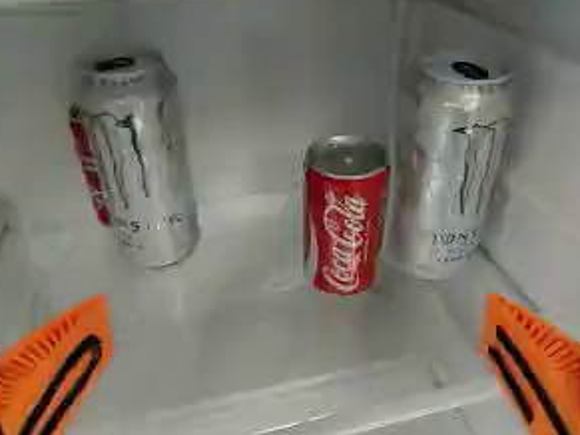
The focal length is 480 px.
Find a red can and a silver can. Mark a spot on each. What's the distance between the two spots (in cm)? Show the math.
Red can: pixel (345, 166), depth ≈ 30.1 cm
Silver can: pixel (128, 100), depth ≈ 29.4 cm
Difference in the image plane ≈ 14.1 cm
Depth difference = 30.1 − 29.4 = 0.7 cm
Total distance = √(difference in the image plane² + depth difference²) = √(14.1² + 0.7²) = 14.1 cm
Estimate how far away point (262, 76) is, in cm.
42.0
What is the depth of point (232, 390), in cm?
46.4
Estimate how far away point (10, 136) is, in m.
0.397
